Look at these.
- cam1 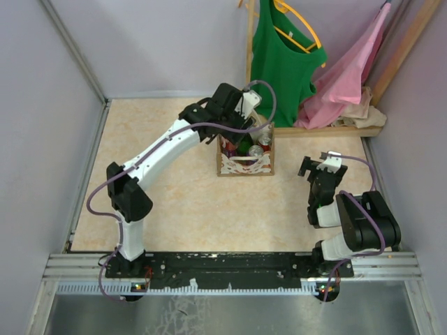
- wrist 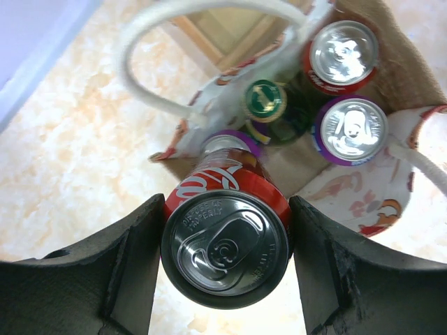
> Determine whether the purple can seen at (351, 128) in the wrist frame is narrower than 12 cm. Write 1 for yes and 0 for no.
1
